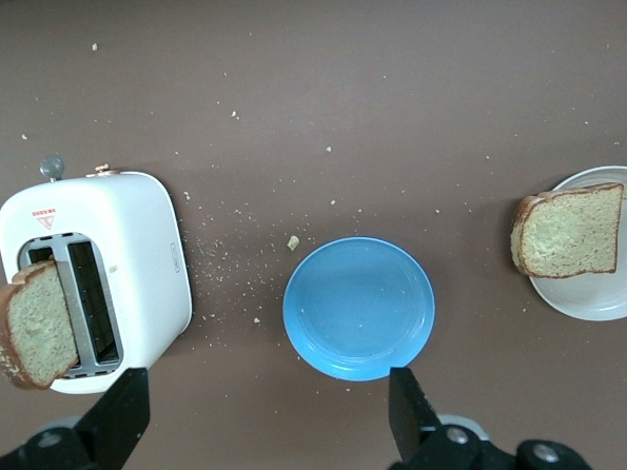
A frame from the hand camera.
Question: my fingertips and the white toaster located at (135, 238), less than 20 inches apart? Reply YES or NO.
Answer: YES

